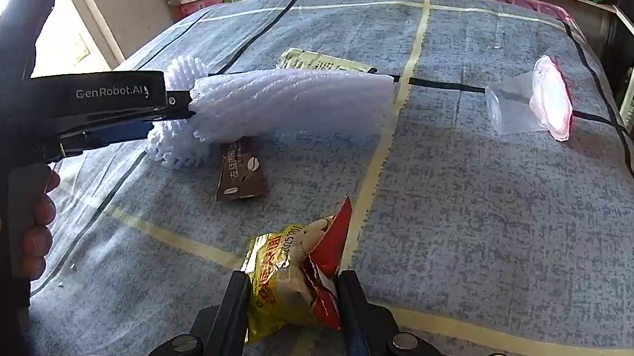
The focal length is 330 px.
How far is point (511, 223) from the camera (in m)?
0.118
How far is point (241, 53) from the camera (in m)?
0.294
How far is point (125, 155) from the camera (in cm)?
23.3
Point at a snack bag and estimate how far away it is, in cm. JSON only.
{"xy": [291, 266], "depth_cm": 10.2}
